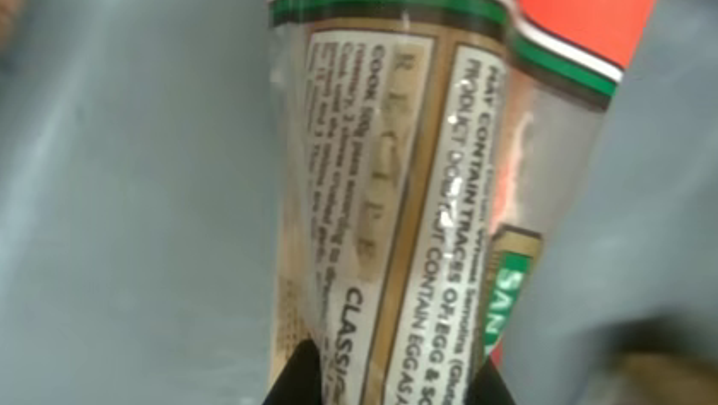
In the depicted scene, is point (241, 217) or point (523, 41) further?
point (241, 217)

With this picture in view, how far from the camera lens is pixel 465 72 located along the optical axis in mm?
69

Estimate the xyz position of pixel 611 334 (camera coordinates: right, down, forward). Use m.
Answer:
(0.068, 0.035, 0.150)

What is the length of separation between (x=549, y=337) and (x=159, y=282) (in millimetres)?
111

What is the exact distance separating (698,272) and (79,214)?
0.567ft

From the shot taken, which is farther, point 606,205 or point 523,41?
point 606,205

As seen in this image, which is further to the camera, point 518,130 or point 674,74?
point 674,74

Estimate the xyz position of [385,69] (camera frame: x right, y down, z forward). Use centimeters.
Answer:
(0.3, -1.7, 7.0)

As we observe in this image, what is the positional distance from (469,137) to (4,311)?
0.524 ft

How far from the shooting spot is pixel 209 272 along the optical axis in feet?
0.527

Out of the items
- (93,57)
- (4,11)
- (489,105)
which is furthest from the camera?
(93,57)

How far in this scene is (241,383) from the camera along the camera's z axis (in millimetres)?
162

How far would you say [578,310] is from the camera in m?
0.150

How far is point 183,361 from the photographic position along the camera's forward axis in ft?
0.536

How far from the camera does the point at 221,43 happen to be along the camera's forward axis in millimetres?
154

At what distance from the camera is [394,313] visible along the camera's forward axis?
0.067m

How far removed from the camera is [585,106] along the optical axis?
82 mm

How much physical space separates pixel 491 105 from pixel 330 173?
2.3cm

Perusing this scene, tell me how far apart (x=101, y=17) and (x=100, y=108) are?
0.084 feet

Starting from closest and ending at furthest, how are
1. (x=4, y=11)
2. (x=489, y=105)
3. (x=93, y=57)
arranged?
1. (x=489, y=105)
2. (x=4, y=11)
3. (x=93, y=57)

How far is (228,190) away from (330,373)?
3.87 inches

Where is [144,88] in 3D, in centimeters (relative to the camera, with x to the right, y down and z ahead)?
(-6.1, -3.3, 15.8)

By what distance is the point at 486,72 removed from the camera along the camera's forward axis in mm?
70
